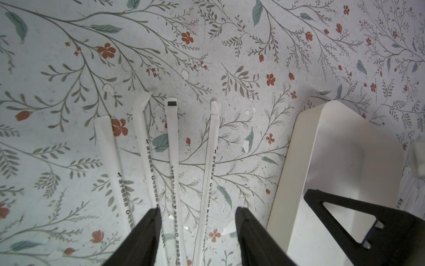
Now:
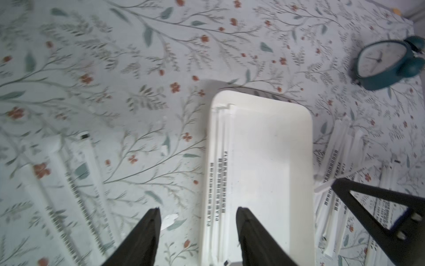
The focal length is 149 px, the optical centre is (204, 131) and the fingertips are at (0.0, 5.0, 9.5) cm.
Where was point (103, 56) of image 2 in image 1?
[209, 18]
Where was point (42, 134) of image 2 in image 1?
[128, 86]
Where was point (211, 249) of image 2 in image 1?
out of view
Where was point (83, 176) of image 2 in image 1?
[160, 149]
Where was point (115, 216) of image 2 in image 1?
[182, 205]
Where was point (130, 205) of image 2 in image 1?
[200, 197]
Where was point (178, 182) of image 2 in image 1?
[251, 186]
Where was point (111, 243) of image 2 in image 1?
[174, 235]
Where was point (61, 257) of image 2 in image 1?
[118, 235]
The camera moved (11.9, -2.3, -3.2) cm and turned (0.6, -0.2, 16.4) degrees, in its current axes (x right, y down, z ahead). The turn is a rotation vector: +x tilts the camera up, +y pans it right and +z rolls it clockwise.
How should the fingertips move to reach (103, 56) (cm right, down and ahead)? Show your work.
Match in image 1: (209, 18)
Lens distortion: small
Without the rotation = (209, 18) rotated by (-0.6, 0.2, -16.4) degrees = (178, 24)
Parallax in x = 178 − 103 = 75 px
Pixels from centre = 178 − 204 = -26 px
Depth = (focal length × move right − pixels from centre × move ahead) / parallax = (149 × 11.9 − (-26) × (-3.2)) / 75 = (1773.1 − 83.2) / 75 = 1689.9 / 75 = 22.5 cm
Right of the camera ≈ -15.1 cm
Down from the camera ≈ -10.6 cm
Offset = (right, down, depth) − fingertips = (-15.1, -10.6, 22.5) − (0.0, 5.0, 9.5) = (-15.1, -15.6, 13.0) cm
Is that point where the fingertips would close? no
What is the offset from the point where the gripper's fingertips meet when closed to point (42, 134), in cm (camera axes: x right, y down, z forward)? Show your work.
Match in image 1: (128, 86)
Lens distortion: small
Without the rotation = (128, 86) rotated by (-0.6, 0.2, -16.4) degrees = (119, 111)
Parallax in x = 119 − 42 = 77 px
Pixels from centre = 119 − 204 = -85 px
Depth = (focal length × move right − pixels from centre × move ahead) / parallax = (149 × 11.9 − (-85) × (-3.2)) / 77 = (1773.1 − 272) / 77 = 1501.1 / 77 = 19.5 cm
Right of the camera = (x − centre x) × depth / focal length = (42 − 204) × 19.5 / 149 = -21.2 cm
Down from the camera = (y − centre y) × depth / focal length = (134 − 131) × 19.5 / 149 = 0.4 cm
Offset = (right, down, depth) − fingertips = (-21.2, 0.4, 19.5) − (0.0, 5.0, 9.5) = (-21.2, -4.6, 10.0) cm
Is that point where the fingertips would close? no
